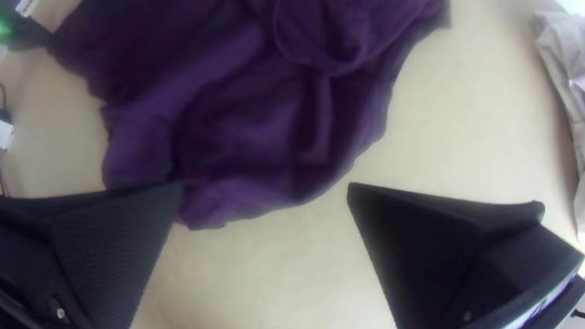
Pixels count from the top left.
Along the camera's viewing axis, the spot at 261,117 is 0.20 metres out.
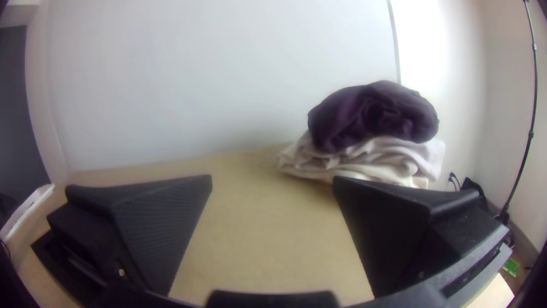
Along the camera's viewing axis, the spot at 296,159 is 0.35 metres out.
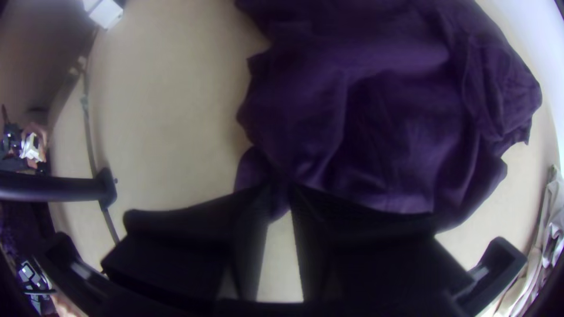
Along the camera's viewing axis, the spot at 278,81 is 0.14 metres out.
